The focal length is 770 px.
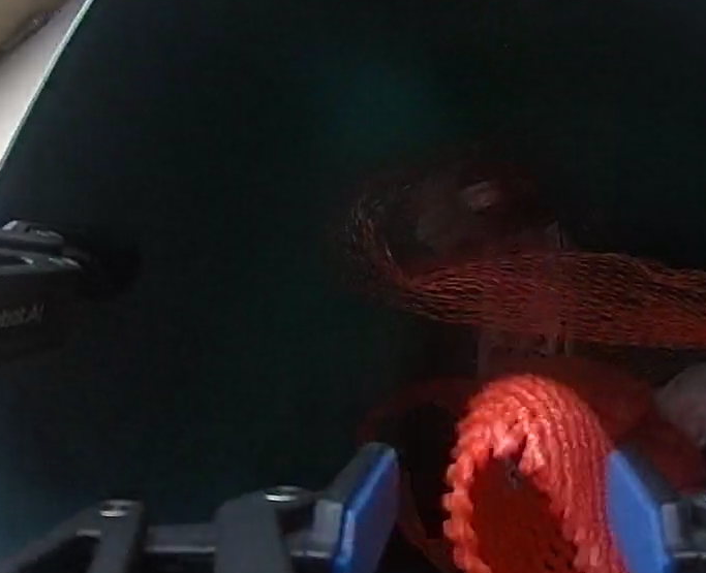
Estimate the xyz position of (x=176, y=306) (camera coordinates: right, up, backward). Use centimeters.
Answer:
(-6.8, -0.7, -28.5)

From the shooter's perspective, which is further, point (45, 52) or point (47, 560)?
point (45, 52)

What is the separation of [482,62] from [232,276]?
0.137 meters

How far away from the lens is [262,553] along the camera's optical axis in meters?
0.087

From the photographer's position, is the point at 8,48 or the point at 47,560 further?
the point at 8,48

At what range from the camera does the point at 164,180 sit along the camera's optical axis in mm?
279

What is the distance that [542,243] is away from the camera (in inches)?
14.44

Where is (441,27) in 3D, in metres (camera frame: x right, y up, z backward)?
(0.033, 0.105, -0.297)

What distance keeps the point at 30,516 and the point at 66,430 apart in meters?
0.035

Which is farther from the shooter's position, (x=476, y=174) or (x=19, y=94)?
(x=19, y=94)

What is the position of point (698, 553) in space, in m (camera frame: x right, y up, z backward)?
(0.043, -0.035, -0.086)

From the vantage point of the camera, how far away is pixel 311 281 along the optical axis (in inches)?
13.84

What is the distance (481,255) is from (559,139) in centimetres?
7.1

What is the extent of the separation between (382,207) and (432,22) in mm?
103

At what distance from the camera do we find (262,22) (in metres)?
0.281

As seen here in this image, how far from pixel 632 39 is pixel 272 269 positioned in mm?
176

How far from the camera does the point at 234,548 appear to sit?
8.9cm

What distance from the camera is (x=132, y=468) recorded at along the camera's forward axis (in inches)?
9.63

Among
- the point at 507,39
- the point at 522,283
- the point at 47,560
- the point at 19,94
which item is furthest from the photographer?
the point at 19,94

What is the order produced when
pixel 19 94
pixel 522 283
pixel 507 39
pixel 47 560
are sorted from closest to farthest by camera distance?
pixel 47 560, pixel 507 39, pixel 522 283, pixel 19 94

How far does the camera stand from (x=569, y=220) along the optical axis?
368 mm

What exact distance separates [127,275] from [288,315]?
99 mm

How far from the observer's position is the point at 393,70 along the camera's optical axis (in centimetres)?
32.6
